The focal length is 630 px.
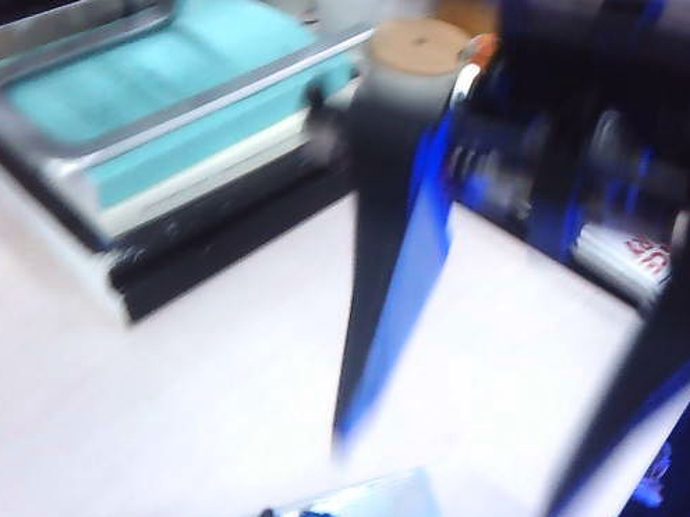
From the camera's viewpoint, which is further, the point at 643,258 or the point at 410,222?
the point at 643,258

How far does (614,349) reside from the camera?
18.53 inches

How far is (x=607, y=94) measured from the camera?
0.17 metres

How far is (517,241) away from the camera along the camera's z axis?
54.9cm

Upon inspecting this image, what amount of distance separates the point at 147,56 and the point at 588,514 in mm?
471

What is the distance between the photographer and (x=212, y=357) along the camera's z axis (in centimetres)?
44.0

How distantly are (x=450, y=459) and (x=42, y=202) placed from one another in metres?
0.34

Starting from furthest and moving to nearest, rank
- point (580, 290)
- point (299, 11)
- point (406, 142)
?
1. point (299, 11)
2. point (580, 290)
3. point (406, 142)

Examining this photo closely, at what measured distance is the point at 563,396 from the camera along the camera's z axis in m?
0.44

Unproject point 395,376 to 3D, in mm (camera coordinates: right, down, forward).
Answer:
(35, 83, 439)

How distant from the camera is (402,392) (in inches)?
16.94

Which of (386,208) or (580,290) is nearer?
(386,208)

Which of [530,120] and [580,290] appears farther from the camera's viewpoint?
[580,290]

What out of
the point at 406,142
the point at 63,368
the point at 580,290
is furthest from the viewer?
the point at 580,290

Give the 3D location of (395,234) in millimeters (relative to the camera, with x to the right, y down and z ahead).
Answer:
(14, -6, 172)

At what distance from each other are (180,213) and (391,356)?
326mm

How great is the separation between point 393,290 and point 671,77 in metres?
0.09

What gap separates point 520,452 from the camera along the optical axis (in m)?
0.40

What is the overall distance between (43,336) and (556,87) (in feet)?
1.29

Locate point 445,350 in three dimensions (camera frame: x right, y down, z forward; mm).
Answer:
(73, 67, 458)

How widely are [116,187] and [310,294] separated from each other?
159 mm

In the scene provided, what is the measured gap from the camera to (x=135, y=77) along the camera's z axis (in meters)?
0.51

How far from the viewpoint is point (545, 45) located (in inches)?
6.79
